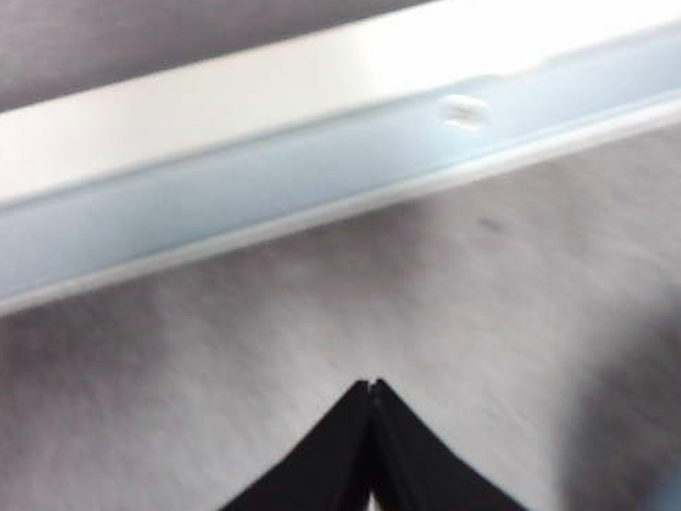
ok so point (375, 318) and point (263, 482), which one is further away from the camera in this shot point (375, 318)
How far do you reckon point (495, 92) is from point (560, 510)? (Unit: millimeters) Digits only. 134
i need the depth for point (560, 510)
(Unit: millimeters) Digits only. 196
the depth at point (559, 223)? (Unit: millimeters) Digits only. 201
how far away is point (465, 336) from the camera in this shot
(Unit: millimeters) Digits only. 196
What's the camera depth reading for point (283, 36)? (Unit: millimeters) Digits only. 195
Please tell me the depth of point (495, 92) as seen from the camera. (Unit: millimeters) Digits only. 201
